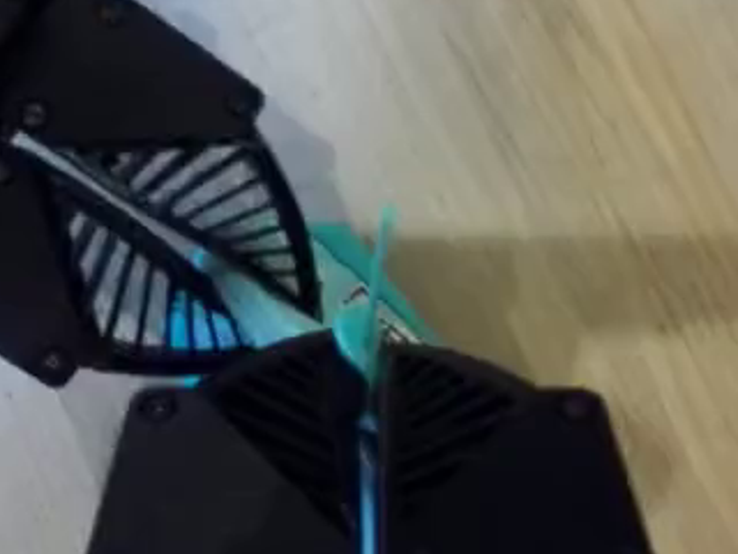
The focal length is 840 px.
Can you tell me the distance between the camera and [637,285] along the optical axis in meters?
0.296

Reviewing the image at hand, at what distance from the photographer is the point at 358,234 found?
30.1 cm

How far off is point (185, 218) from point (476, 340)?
5.00 inches

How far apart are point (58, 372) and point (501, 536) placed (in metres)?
0.115

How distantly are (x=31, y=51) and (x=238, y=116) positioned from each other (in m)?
0.047

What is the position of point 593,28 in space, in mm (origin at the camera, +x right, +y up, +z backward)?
(79, 87, -297)

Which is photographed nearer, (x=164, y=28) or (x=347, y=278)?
(x=164, y=28)

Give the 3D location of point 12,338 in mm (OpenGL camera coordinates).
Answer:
(-80, -14, -188)

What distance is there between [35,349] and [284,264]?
0.067m

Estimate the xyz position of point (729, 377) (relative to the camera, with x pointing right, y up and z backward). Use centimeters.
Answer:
(12.5, -3.5, -29.4)

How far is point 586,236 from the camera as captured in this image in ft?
0.974

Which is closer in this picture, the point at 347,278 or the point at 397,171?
the point at 347,278

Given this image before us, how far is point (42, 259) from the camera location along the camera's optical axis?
0.615 ft

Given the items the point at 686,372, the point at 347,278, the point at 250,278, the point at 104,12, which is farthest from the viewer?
the point at 686,372

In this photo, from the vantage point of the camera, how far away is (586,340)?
29.7cm

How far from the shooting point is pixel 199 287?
0.702 ft

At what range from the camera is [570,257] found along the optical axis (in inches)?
11.70

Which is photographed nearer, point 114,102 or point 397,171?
point 114,102

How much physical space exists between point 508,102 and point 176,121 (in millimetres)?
145

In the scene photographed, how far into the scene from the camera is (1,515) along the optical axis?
0.309m

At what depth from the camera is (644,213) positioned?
296 millimetres

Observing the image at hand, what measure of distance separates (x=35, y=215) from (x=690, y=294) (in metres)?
0.216

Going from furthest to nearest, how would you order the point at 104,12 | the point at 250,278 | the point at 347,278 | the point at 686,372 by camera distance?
the point at 686,372, the point at 347,278, the point at 250,278, the point at 104,12
